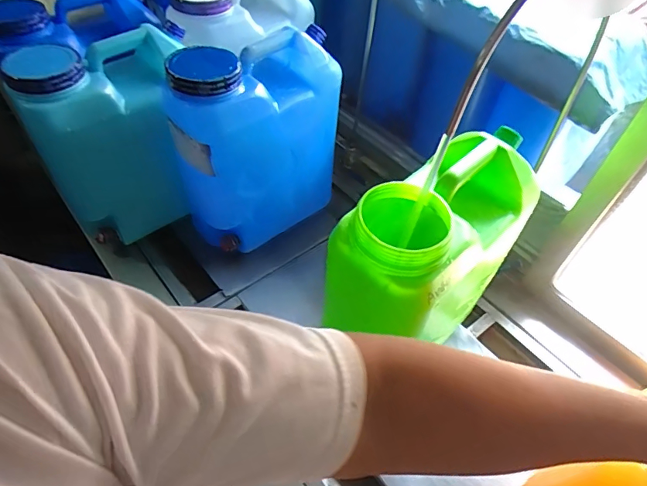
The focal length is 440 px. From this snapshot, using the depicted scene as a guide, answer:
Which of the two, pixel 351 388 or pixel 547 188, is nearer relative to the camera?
pixel 351 388

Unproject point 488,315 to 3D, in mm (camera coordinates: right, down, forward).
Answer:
(335, 147, 892)

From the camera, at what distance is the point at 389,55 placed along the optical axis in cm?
105.9

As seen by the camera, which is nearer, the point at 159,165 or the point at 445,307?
the point at 445,307

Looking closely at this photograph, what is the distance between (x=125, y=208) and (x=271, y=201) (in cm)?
33.5

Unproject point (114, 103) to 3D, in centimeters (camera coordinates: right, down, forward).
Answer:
(-37.0, -24.7, 77.7)

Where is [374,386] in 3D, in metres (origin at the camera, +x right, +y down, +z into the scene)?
(0.032, 0.090, 0.274)

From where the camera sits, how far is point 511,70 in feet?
2.847

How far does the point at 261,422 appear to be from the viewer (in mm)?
227

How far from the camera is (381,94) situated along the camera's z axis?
117.9 cm

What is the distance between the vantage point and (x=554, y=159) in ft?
2.981

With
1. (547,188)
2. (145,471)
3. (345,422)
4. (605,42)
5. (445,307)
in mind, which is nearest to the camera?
(145,471)

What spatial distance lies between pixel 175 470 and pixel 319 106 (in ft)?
2.361

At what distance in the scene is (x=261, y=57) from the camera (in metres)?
0.835

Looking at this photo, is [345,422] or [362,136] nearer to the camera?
[345,422]

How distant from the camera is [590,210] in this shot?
0.747 m

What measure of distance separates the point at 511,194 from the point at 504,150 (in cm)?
6.3

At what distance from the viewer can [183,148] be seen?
77.1cm

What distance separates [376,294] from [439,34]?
2.369 ft

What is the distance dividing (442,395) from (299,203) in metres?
0.697

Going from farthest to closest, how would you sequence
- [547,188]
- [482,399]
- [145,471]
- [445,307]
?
[547,188]
[445,307]
[482,399]
[145,471]

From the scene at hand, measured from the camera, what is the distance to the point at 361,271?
53.0cm

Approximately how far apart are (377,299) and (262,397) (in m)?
0.307
